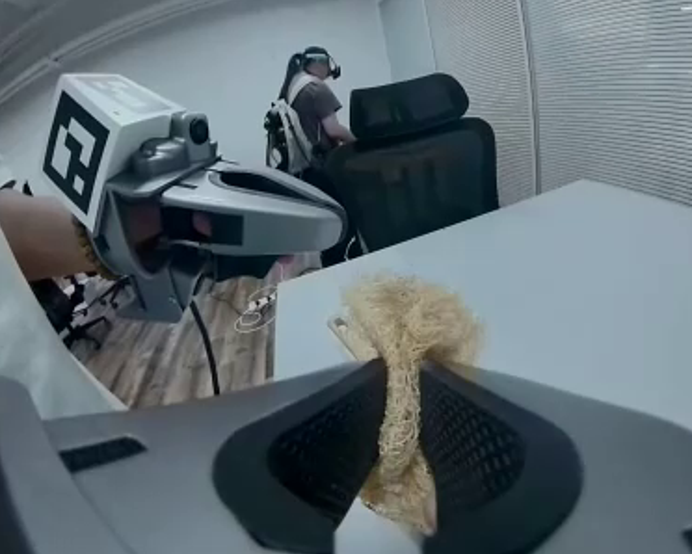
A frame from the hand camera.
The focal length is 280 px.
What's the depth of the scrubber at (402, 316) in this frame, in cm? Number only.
11.5
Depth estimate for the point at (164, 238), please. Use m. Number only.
0.149
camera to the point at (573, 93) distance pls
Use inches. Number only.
32.7
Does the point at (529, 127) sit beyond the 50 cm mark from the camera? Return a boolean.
true
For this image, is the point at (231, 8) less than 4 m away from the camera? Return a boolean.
true
